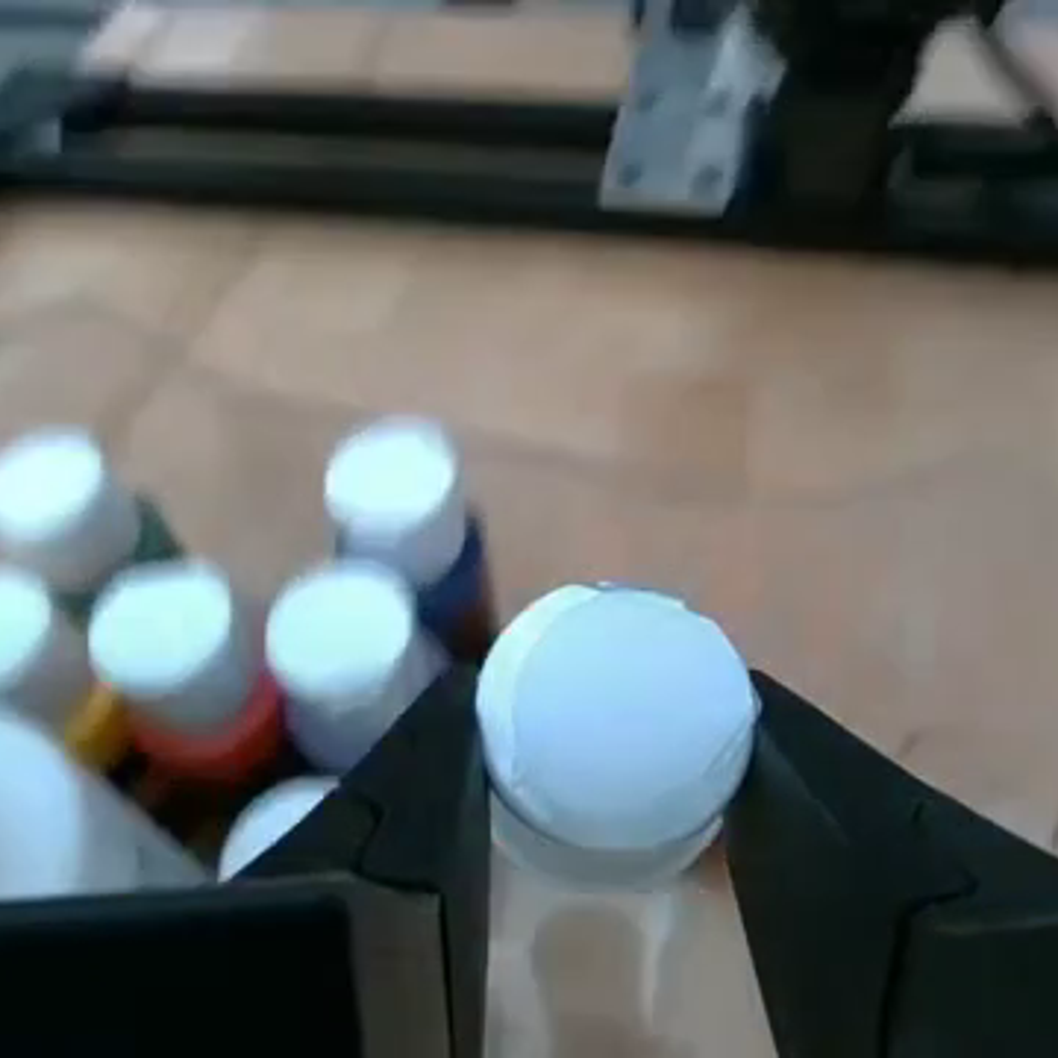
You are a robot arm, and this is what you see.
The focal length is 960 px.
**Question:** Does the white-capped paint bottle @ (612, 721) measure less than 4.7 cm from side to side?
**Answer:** Yep.

